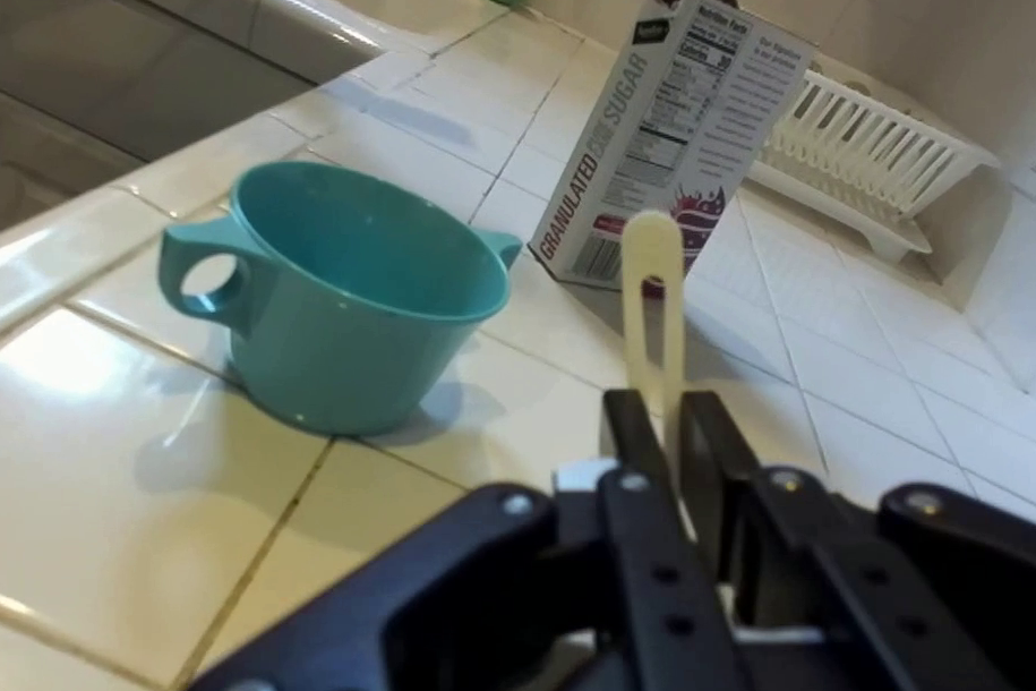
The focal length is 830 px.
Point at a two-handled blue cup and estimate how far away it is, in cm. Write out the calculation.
Location: (350, 350)
Edges: (165, 229), (455, 352)
Span in the image = sqrt((455 - 165)^2 + (352 - 229)^2) = 315 px
Physical span: about 9.3 cm
Depth = focal length * physical span / span in the image = 830 * 9.3 / 315 = 24.5 cm
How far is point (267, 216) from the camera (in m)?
0.287
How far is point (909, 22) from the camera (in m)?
1.243
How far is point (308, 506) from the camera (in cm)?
25.1
